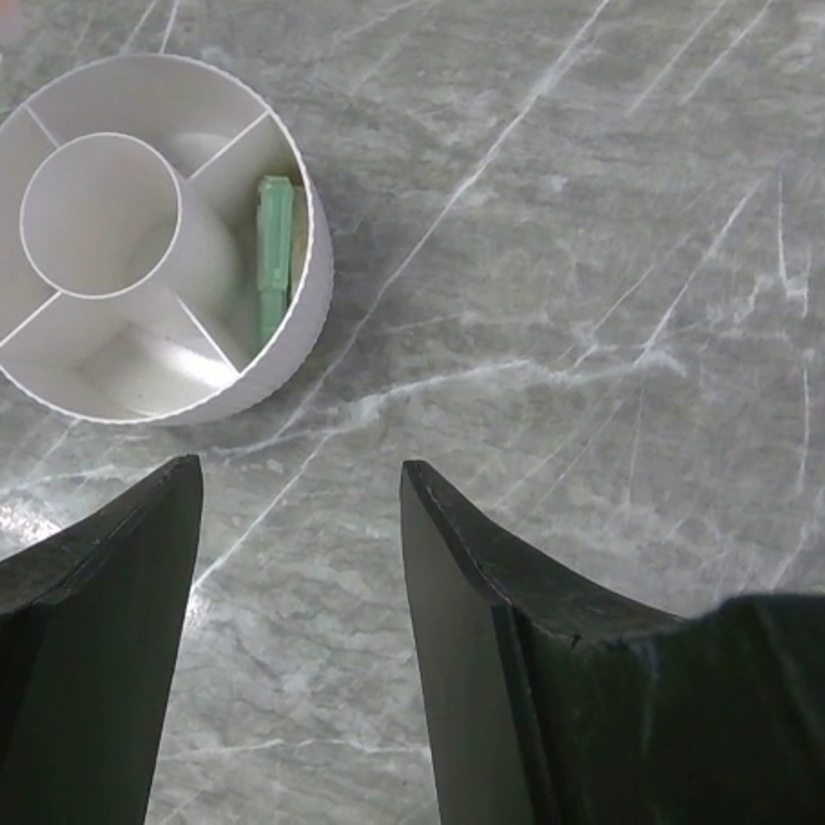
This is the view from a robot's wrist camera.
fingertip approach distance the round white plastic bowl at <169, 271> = 11.7 centimetres.
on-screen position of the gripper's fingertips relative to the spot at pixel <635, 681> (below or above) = Above.
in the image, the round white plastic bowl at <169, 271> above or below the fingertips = Above.
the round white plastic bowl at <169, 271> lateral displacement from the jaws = Left: 5.1 centimetres.
